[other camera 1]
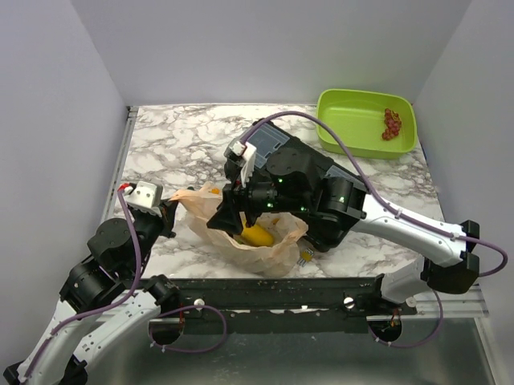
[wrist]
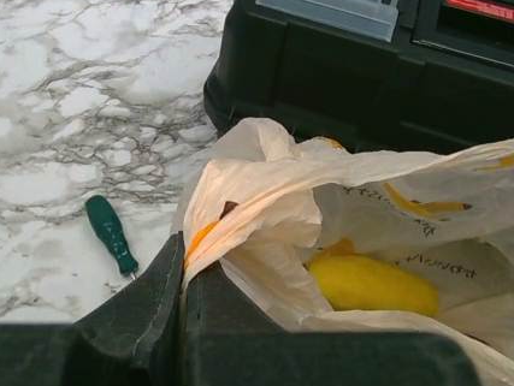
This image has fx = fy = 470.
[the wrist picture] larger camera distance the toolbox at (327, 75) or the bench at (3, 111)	the bench
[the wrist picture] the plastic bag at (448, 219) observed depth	19.9 cm
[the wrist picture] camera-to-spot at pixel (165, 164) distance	51.0 cm
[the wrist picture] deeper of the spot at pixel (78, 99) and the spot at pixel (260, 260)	the spot at pixel (78, 99)
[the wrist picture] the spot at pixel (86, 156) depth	50.2 cm
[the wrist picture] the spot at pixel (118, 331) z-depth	7.4 cm
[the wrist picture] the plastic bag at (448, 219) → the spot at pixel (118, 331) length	16.0 cm
